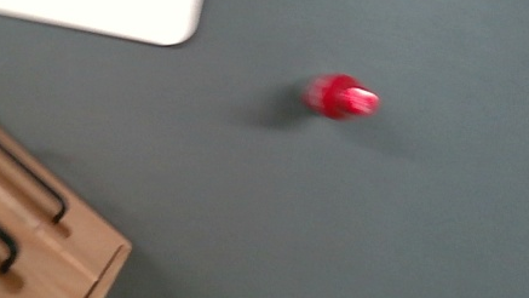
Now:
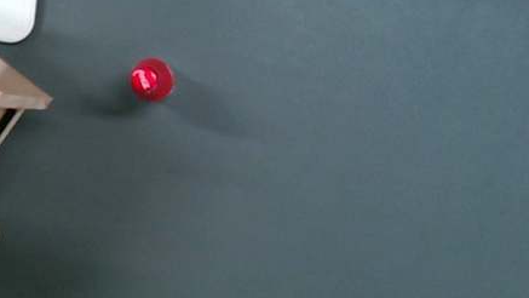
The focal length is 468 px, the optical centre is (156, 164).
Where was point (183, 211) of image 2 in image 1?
[333, 232]
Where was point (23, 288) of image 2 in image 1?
out of view
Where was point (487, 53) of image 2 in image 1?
out of view
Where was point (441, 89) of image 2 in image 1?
out of view
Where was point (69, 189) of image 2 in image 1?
[214, 201]
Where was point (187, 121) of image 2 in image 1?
[348, 139]
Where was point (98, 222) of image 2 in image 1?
[241, 237]
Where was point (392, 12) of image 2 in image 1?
out of view
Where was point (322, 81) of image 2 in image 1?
[502, 105]
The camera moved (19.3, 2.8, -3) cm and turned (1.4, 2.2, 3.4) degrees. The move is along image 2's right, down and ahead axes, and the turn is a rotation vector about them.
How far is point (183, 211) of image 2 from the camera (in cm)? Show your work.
Same point in image 1: (333, 232)
Lens distortion: small
Without the rotation = (333, 232) rotated by (-1.4, -2.2, -3.4) degrees = (317, 233)
Shift in x = 317 - 183 = 134 px
Pixels from centre = 317 - 156 = 161 px
Depth = (focal length * move right - pixels from centre * move ahead) / shift = (468 * 19.3 - 161 * (-3)) / 134 = (9032.4 - (-483)) / 134 = 9515.4 / 134 = 71.0 cm
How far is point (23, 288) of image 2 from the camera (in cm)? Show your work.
Same point in image 1: out of view, so can't triangulate
Depth ~ 73.7 cm
